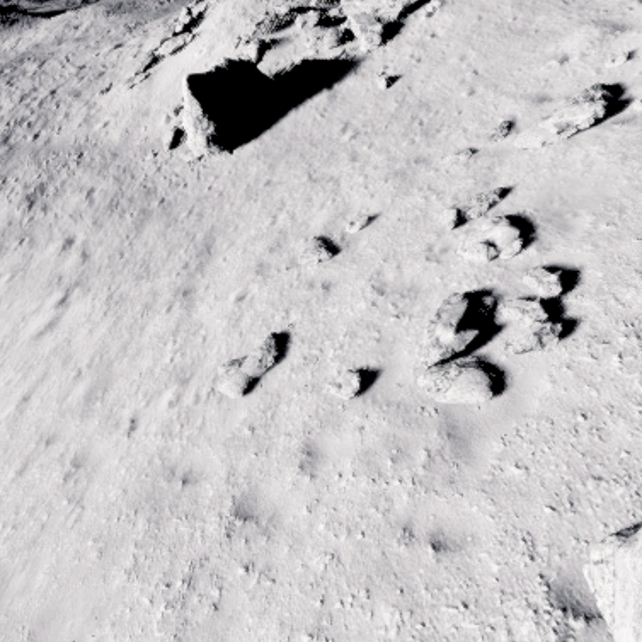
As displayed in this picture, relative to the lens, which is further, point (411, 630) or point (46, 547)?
point (46, 547)

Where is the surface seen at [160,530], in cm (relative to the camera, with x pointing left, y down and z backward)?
(215, 289, -757)

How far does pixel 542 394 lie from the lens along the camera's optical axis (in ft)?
19.4

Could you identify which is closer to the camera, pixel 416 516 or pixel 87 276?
pixel 416 516

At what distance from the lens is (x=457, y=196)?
1030 cm

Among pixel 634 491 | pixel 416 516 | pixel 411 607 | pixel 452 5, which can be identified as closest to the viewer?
pixel 634 491

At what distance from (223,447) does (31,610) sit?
326 centimetres

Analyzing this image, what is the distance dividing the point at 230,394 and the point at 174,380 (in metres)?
1.82

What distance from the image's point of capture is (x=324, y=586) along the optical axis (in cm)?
557

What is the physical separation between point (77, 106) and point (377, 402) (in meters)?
26.7

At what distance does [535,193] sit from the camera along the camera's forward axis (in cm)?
907

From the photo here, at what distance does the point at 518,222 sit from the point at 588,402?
13.2 ft

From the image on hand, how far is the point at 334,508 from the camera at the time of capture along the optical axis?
20.6 feet

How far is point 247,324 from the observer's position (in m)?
10.6

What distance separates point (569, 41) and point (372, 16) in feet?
26.5

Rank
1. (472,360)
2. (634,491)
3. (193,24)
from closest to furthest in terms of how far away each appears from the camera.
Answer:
(634,491) < (472,360) < (193,24)

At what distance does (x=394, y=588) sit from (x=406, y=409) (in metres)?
2.32

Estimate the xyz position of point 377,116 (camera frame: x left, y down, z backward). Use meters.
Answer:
(-1.64, -5.56, -15.47)

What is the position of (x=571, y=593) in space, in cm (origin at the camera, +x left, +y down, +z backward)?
(-213, 232, -422)

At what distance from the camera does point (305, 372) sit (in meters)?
8.60

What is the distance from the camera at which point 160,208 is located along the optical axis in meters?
17.7

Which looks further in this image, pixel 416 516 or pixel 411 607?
pixel 416 516

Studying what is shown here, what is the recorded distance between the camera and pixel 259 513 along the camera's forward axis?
6873 mm
